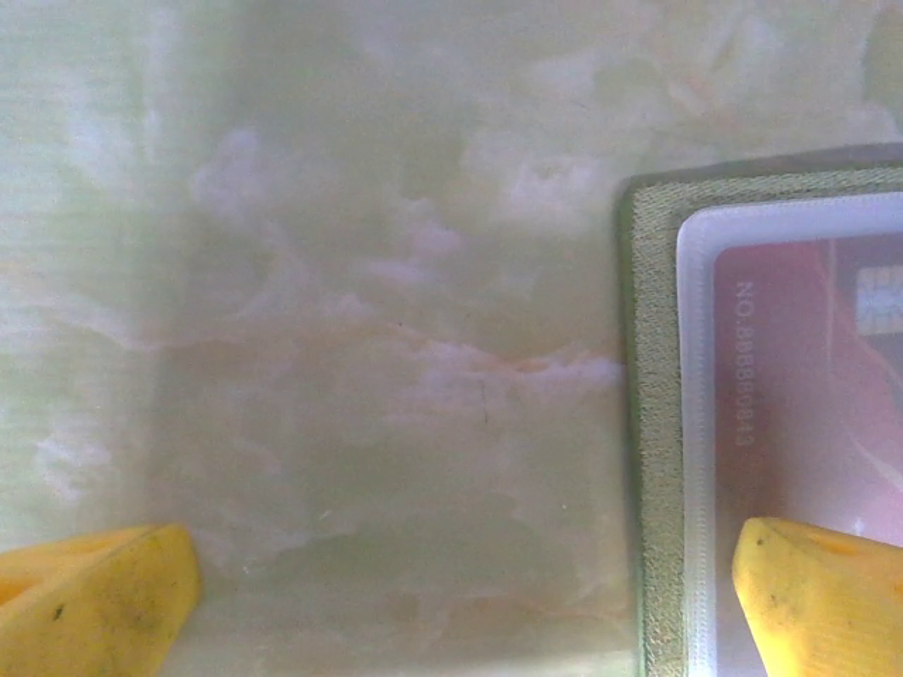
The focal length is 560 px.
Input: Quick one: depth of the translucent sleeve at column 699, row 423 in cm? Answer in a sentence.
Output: The range from the camera to the translucent sleeve at column 699, row 423 is 9.6 cm.
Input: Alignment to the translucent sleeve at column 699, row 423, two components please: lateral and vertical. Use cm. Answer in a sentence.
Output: In its own frame, the gripper should go toward the translucent sleeve at column 699, row 423 by 4.2 cm right and 1.2 cm up.
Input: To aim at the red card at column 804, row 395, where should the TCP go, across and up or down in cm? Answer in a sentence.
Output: Relative to where the gripper currently aims, the red card at column 804, row 395 lies 6.1 cm right and 1.6 cm up.
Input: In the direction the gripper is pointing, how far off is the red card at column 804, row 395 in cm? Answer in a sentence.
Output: The approach depth from the fingertips to the red card at column 804, row 395 is about 1.3 cm.
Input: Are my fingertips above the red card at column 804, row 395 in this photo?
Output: No.
